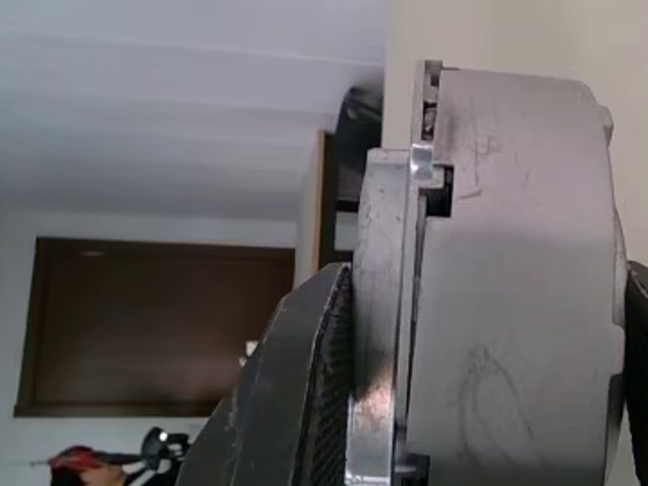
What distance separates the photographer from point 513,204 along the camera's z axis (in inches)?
3.26

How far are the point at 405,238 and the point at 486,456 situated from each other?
0.03 metres

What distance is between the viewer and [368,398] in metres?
0.09

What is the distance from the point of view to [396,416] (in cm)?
8.3

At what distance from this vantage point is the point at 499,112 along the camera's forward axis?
0.09 m

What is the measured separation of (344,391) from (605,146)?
45 mm

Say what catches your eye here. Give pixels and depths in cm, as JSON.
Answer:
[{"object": "grey disc lid", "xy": [380, 326], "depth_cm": 9.2}]

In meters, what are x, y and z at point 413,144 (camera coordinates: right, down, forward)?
(0.011, -0.013, 0.090)

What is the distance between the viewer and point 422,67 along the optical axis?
99 millimetres

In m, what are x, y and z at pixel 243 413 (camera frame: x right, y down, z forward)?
(-0.008, 0.017, 0.073)

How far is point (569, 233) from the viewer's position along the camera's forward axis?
81 mm

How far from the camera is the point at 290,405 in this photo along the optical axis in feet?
0.23

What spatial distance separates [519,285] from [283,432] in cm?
3.1

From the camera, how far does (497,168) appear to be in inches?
3.38
